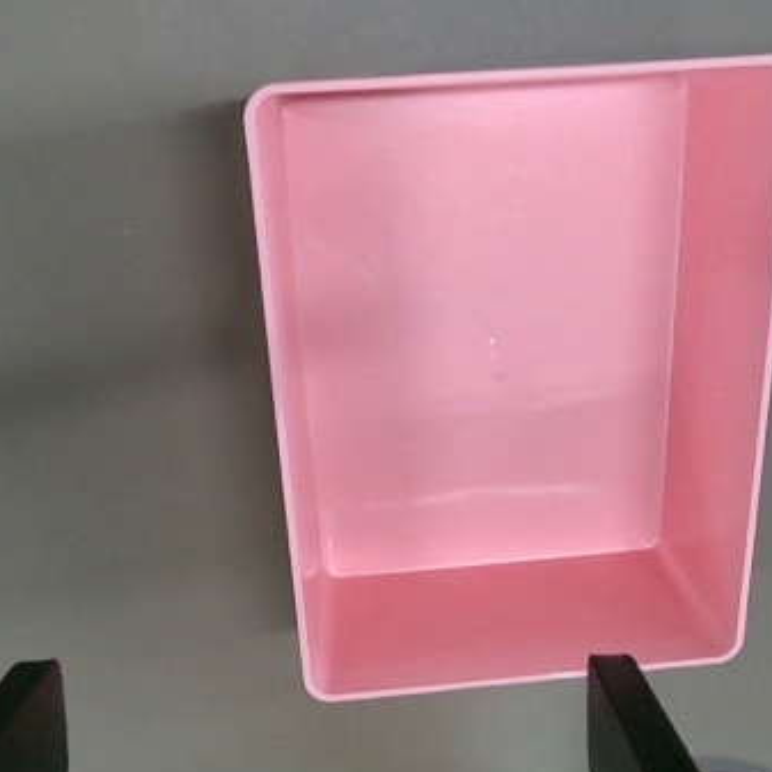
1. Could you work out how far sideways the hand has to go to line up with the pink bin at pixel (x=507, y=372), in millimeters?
Right 86 mm
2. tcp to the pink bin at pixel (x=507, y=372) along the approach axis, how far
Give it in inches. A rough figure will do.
About 14 in
